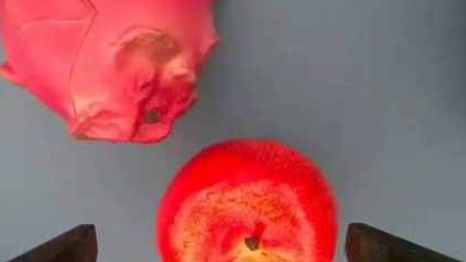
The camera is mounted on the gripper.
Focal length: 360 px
**What is the remaining forward travel for the fingers to reach the red fruit at (246, 221), in m?**
0.023 meters

**In which direction and by how much should the end effector translate sideways to align with the red fruit at (246, 221), in m?**
0.012 meters to the right

